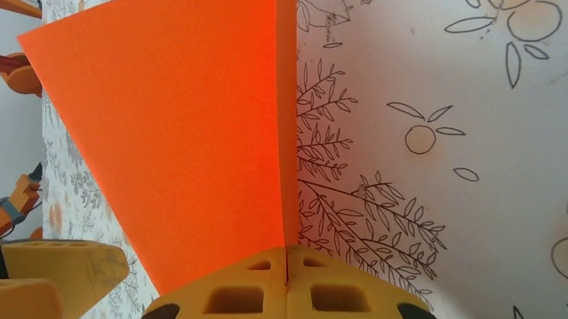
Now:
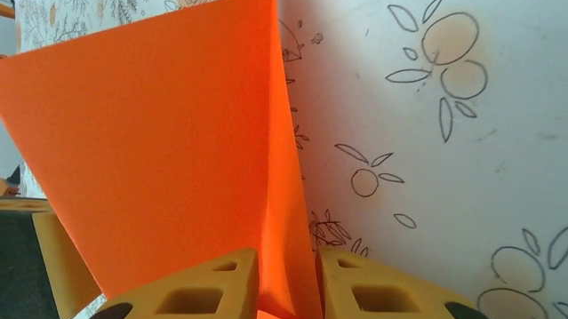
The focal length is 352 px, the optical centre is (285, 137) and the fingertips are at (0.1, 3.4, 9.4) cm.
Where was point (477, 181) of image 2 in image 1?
[550, 125]
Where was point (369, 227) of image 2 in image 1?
[425, 185]
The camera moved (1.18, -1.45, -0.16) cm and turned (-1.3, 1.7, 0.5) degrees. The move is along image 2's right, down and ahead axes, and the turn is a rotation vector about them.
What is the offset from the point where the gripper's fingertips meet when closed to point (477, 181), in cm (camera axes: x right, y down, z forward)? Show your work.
In image 1: (550, 125)
Lens distortion: small
Corrected for the turn = (550, 125) rotated by (1.3, -1.7, -0.5) degrees = (534, 115)
Shift in y = 115 − 181 = -66 px
Pixels from centre = 115 − 137 = -22 px
Depth = (focal length × move down − pixels from centre × move ahead) / shift = (352 × (-1.45) − (-22) × (-0.16)) / (-66) = (-510.4 − 3.52) / (-66) = -513.92 / (-66) = 7.8 cm
Right of the camera = (x − centre x) × depth / focal length = (477 − 285) × 7.8 / 352 = 4.3 cm
Down from the camera = (y − centre y) × depth / focal length = (181 − 137) × 7.8 / 352 = 1.0 cm
Offset = (right, down, depth) − fingertips = (4.3, 1.0, 7.8) − (0.1, 3.4, 9.4) = (4.2, -2.4, -1.6) cm
Would closing now pinch that exact spot? no
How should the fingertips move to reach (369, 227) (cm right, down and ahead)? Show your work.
In image 1: (425, 185)
Lens distortion: small
Corrected for the turn = (425, 185) rotated by (1.3, -1.7, -0.5) degrees = (413, 175)
Shift in y = 175 − 227 = -52 px
Pixels from centre = 175 − 137 = 38 px
Depth = (focal length × move down − pixels from centre × move ahead) / shift = (352 × (-1.45) − 38 × (-0.16)) / (-52) = (-510.4 − (-6.08)) / (-52) = -504.32 / (-52) = 9.7 cm
Right of the camera = (x − centre x) × depth / focal length = (369 − 285) × 9.7 / 352 = 2.3 cm
Down from the camera = (y − centre y) × depth / focal length = (227 − 137) × 9.7 / 352 = 2.5 cm
Offset = (right, down, depth) − fingertips = (2.3, 2.5, 9.7) − (0.1, 3.4, 9.4) = (2.2, -0.9, 0.3) cm
Would closing now pinch that exact spot? maybe
